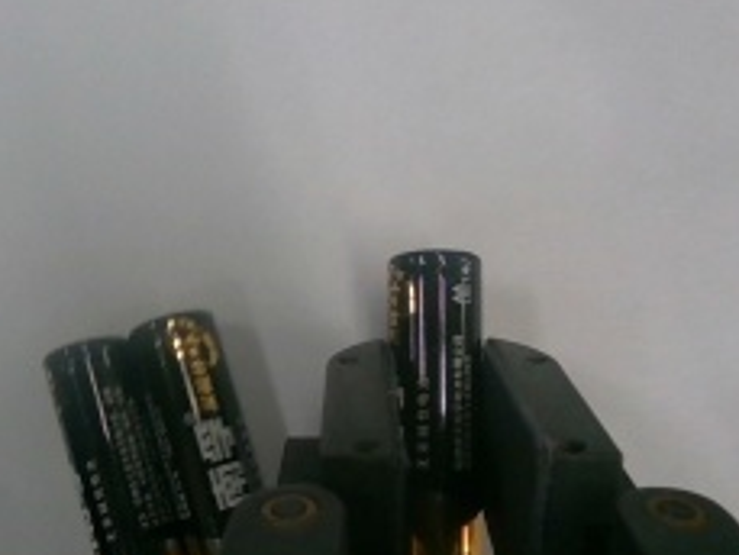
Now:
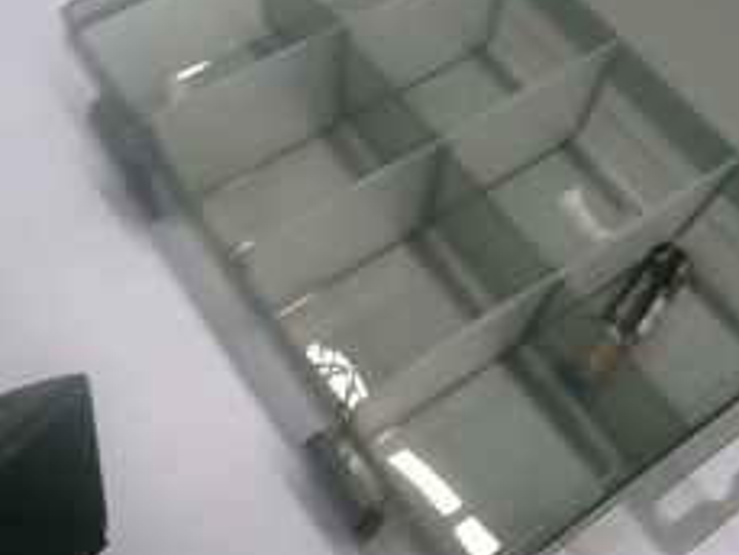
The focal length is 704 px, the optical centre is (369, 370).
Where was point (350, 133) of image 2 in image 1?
out of view
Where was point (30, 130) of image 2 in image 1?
out of view
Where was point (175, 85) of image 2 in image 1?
out of view
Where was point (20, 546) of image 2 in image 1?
on the gripper
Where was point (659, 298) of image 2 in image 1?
out of view
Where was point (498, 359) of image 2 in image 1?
out of view
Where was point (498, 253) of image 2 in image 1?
out of view
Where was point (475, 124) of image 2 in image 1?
out of view
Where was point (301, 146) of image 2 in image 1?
out of view
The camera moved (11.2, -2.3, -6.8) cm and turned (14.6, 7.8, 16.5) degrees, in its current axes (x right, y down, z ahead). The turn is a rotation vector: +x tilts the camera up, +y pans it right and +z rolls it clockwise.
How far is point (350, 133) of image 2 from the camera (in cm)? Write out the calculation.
Same point in image 1: out of view, so can't triangulate
Estimated depth ≈ 23.2 cm
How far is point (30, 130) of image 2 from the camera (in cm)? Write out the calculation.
Same point in image 1: out of view, so can't triangulate
Estimated depth ≈ 23.3 cm
